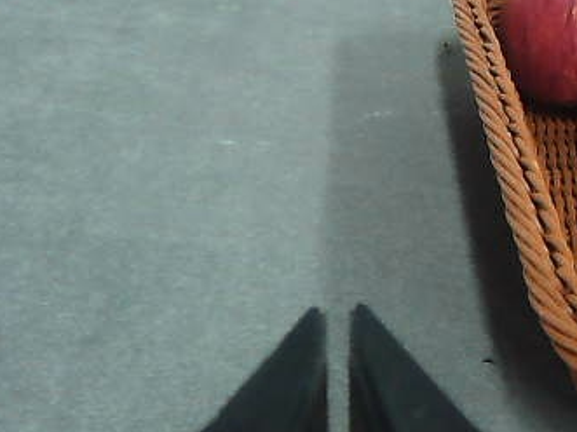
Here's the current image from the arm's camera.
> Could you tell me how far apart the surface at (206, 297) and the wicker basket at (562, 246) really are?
roughly 129 mm
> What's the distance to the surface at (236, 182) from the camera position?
roughly 350 mm
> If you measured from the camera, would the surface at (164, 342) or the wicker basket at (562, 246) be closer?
the wicker basket at (562, 246)
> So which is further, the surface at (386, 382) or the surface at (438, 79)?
the surface at (438, 79)
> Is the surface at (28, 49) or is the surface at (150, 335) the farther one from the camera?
the surface at (28, 49)
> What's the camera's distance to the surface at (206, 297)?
roughly 294 mm
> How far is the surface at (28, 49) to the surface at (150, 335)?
roughly 228 mm
